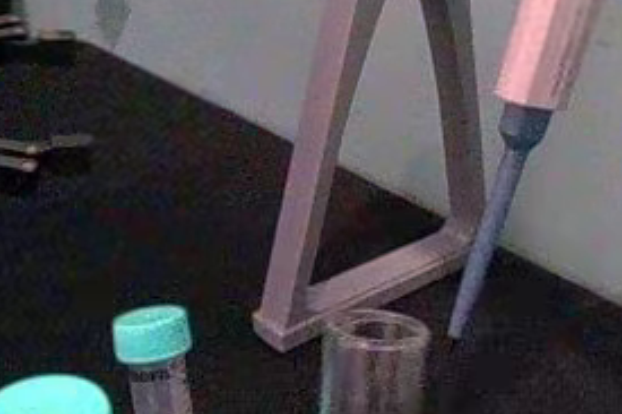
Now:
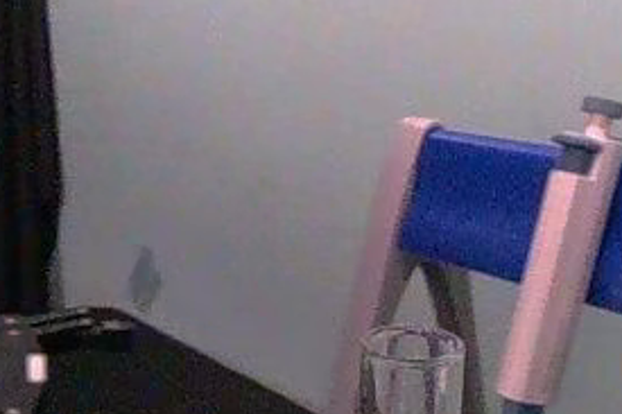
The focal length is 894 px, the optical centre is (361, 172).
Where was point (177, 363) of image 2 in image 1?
[149, 94]
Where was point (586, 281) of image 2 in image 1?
out of view
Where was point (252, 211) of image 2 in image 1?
out of view
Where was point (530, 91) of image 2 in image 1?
out of view
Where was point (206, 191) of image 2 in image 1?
out of view
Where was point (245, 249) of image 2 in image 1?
out of view
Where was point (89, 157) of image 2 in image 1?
out of view
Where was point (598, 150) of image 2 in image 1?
out of view
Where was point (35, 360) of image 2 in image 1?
out of view
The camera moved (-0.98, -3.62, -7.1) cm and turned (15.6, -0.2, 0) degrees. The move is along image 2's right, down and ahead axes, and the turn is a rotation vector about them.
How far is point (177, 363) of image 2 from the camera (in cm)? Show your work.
Match in image 1: (149, 94)
Lens distortion: small
Without the rotation = (149, 94) rotated by (-15.6, 0.2, 0) degrees = (149, 339)
Parallax in x = 149 - 177 = -28 px
Pixels from centre = 149 - 361 = -212 px
Depth = (focal length * move right - pixels from centre * move ahead) / parallax = (894 * (-0.98) - (-212) * (-7.1)) / (-28) = (-876.12 - 1505.2) / (-28) = -2381.32 / (-28) = 85.0 cm
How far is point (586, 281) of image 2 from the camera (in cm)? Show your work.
Match in image 1: out of view, so can't triangulate
Estimated depth: about 39.0 cm
